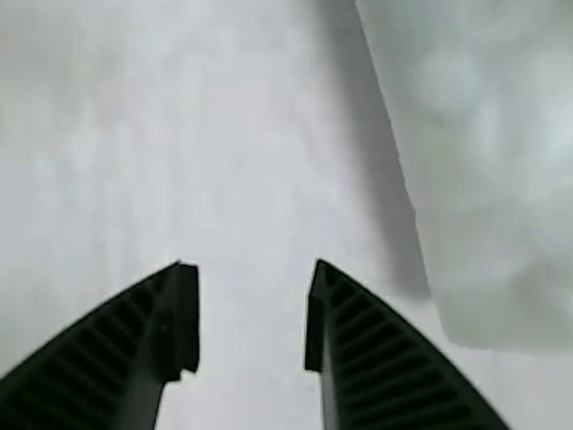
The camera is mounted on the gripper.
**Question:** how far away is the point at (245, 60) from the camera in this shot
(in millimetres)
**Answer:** Approximately 182 millimetres

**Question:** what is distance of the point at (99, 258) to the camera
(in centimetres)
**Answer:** Approximately 20.0 centimetres

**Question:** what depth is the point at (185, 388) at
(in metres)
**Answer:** Approximately 0.214 metres

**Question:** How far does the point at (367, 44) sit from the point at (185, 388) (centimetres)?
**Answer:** Approximately 11.0 centimetres

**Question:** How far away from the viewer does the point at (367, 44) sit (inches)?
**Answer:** Approximately 7.1 inches

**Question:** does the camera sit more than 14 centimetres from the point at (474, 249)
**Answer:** Yes

